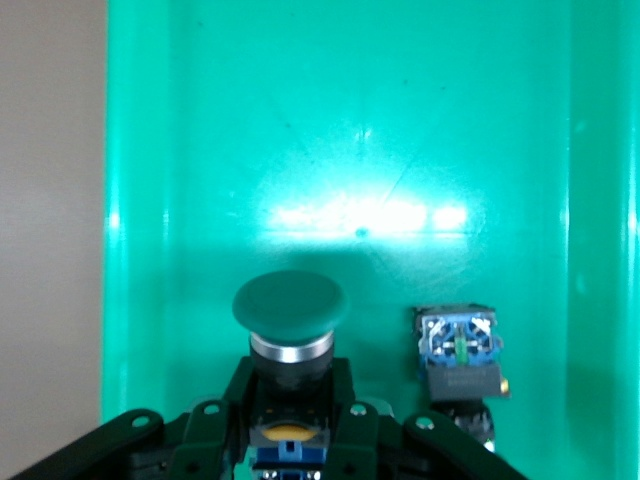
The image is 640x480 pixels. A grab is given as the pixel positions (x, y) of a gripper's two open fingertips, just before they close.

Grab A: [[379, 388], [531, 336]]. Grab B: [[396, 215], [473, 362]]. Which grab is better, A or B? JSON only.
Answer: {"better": "A", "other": "finger_hits_object"}

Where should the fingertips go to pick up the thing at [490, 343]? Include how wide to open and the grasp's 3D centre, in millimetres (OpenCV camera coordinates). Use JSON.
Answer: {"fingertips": [[395, 374], [513, 353]], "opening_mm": 60, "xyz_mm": [67, 62, 195]}

